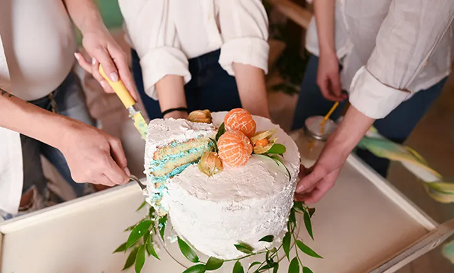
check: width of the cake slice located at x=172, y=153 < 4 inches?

Yes.

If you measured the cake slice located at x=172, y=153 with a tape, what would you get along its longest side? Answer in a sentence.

Measured end to end, the cake slice located at x=172, y=153 is approximately 5.1 inches.

